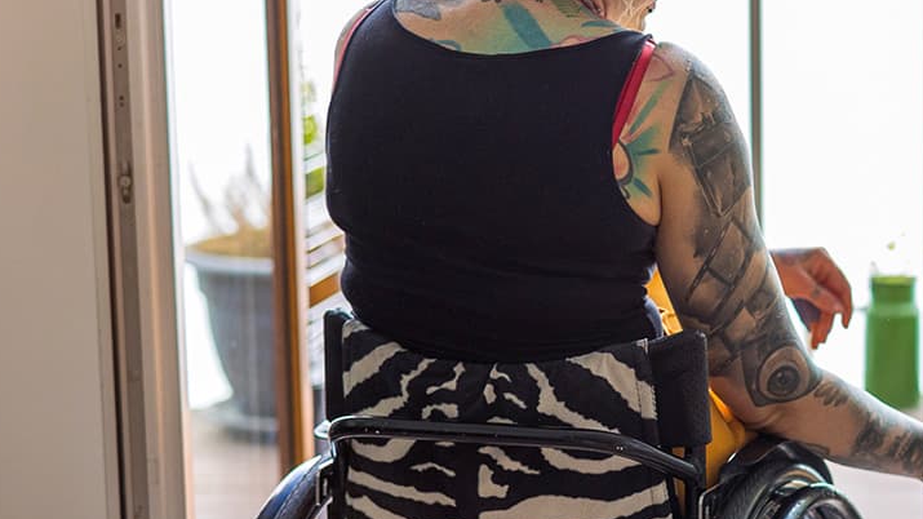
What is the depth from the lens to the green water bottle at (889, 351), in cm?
294.9
